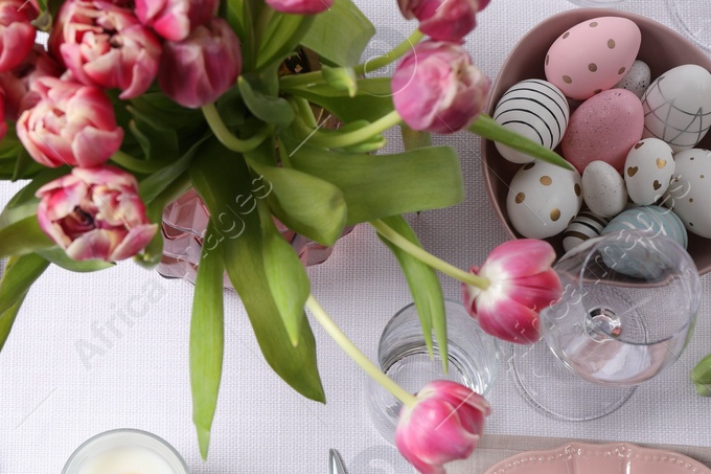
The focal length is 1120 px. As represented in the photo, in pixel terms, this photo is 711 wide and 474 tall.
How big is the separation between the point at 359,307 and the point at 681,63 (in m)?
0.28

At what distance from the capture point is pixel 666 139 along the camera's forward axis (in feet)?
2.66

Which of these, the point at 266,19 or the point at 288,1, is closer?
the point at 288,1

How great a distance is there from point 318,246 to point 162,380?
0.21 meters

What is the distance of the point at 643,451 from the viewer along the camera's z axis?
0.83 meters

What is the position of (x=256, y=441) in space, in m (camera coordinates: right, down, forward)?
(-0.07, 0.15, 0.81)

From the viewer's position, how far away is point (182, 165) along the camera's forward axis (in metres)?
0.56

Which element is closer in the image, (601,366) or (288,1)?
(288,1)

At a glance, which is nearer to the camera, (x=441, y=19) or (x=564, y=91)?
(x=441, y=19)

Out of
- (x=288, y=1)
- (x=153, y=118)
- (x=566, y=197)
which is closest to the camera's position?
(x=288, y=1)

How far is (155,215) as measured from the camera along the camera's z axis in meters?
0.54

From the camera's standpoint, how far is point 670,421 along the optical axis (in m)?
0.85

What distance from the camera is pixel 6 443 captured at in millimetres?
786

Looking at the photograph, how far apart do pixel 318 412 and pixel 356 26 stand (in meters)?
0.31

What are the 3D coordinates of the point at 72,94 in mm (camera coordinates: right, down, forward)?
(-111, -56, 434)

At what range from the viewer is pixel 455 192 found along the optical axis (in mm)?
579

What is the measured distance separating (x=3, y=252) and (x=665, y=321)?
411 millimetres

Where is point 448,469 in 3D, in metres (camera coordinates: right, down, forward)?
(0.06, 0.17, 0.82)

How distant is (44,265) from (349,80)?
0.63ft

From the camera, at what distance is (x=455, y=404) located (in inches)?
20.7

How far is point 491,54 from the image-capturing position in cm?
88

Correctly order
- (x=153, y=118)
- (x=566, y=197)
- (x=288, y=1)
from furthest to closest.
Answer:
(x=566, y=197) → (x=153, y=118) → (x=288, y=1)

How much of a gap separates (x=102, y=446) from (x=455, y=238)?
30 centimetres
